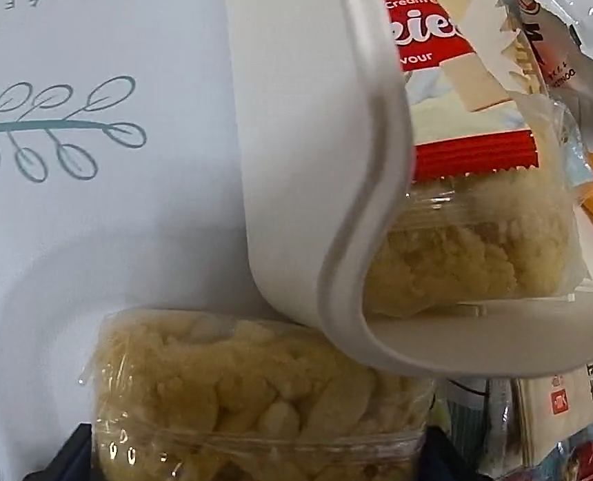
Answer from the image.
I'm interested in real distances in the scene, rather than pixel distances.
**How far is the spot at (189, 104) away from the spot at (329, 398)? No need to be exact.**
100 mm

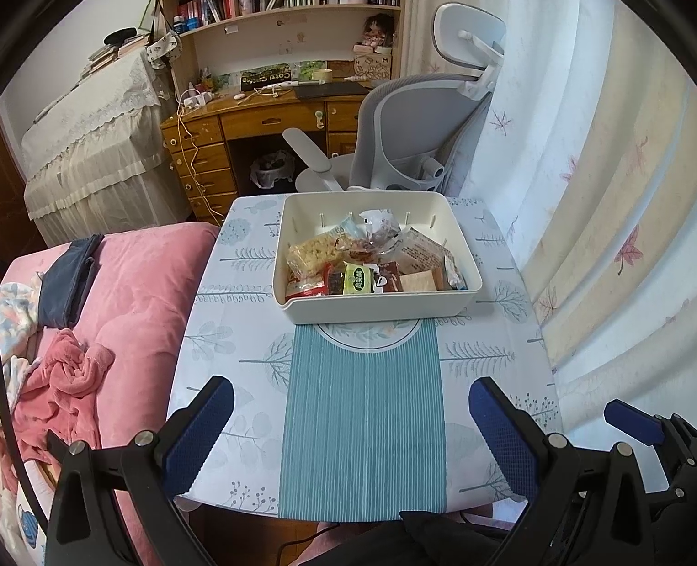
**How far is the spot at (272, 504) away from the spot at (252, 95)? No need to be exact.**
1479 mm

